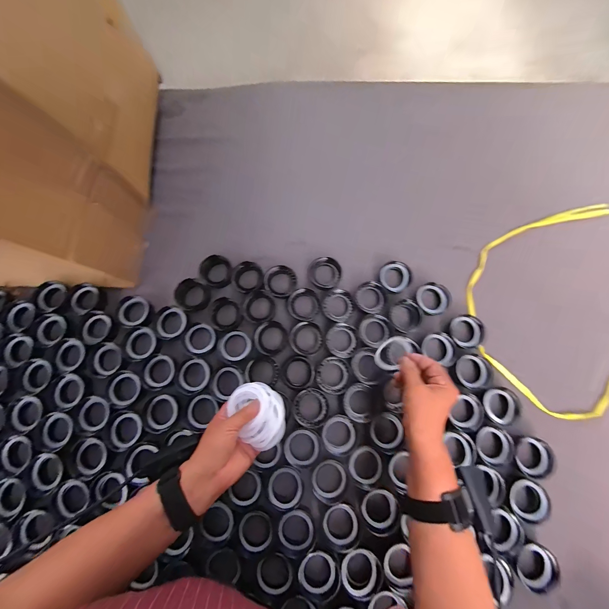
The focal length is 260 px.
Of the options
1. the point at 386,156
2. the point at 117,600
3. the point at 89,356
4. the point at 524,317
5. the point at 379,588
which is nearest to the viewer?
the point at 117,600

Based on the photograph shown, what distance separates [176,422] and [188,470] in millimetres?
189

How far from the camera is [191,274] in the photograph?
0.574m

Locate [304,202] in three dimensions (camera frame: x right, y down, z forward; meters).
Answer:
(-0.002, -0.319, 0.825)

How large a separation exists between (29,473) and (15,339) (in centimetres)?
26.1

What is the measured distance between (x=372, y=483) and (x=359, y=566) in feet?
0.418

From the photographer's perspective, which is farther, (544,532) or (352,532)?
(544,532)

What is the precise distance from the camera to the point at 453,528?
30.4 cm

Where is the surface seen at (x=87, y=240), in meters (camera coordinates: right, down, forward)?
(-0.371, -0.110, 0.448)

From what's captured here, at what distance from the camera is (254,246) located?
0.650m

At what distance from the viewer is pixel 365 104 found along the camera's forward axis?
2.598 ft

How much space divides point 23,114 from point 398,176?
35.05 inches

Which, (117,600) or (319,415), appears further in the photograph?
(319,415)

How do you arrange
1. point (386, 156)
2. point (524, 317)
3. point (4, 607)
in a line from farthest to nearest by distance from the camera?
point (386, 156) → point (524, 317) → point (4, 607)

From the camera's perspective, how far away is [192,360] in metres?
0.505

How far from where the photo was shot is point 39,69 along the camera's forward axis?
346 mm

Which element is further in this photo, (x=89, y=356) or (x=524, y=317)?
(x=524, y=317)

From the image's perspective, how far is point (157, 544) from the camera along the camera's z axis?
0.290 meters

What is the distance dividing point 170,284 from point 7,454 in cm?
42.1

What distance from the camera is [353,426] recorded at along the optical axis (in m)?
0.489

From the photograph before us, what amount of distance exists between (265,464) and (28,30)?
0.717 meters

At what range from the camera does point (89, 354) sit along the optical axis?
1.680ft

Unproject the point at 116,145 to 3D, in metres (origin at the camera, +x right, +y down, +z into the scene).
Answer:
(-0.342, -0.289, 0.478)
